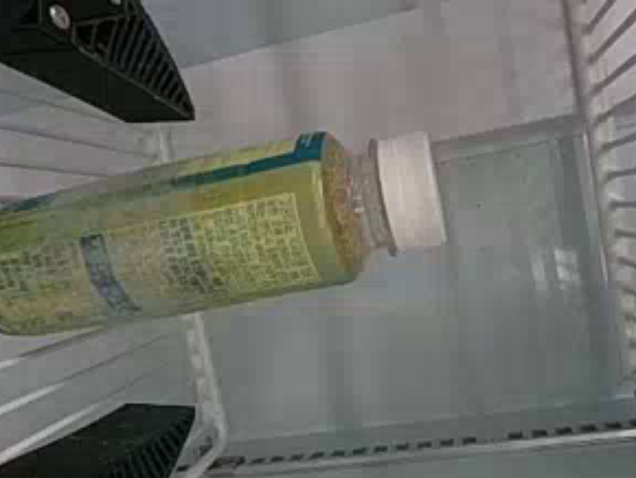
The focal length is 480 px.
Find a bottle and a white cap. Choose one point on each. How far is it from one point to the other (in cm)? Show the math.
Bottle: at (253, 224), depth: about 15.1 cm
White cap: at (404, 156), depth: about 15.3 cm
Offset in the image plane: about 5.3 cm
Depth offset = 15.3 - 15.1 = 0.2 cm
Distance = sqrt(offset in the image plane^2 + depth offset^2) = sqrt(5.3^2 + 0.2^2) = 5.3 cm
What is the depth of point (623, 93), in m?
0.276
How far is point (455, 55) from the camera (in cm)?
29.4
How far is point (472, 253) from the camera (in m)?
0.320
